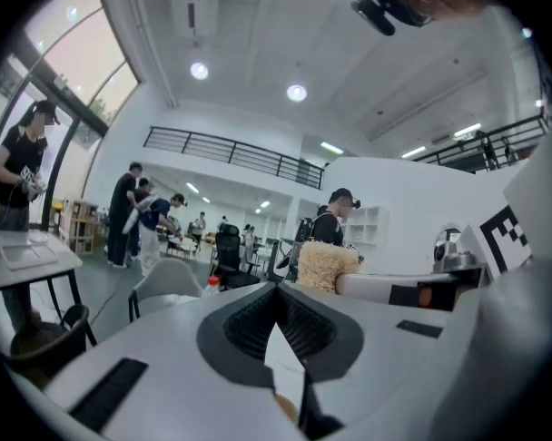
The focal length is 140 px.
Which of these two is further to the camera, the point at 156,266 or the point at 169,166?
the point at 169,166

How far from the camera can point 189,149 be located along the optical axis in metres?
3.38

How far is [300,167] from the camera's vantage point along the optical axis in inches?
174.78

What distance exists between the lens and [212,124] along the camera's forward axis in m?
3.57

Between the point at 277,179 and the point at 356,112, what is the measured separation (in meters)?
4.00

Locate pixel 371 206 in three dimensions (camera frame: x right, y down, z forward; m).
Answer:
(1.762, -0.249, 2.214)

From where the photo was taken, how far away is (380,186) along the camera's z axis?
2.23m

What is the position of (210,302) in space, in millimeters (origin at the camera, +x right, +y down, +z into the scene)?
(-40, 50, 72)

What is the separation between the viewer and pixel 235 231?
7.043 feet

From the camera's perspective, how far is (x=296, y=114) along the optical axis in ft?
13.37

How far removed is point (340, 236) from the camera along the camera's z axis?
1.07 m

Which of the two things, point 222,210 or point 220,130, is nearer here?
point 220,130

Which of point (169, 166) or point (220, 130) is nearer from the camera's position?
point (169, 166)

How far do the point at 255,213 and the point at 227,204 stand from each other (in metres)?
1.21

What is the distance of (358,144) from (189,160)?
246.07 inches

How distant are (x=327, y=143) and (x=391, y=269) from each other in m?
4.82

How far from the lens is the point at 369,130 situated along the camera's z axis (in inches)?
171.25
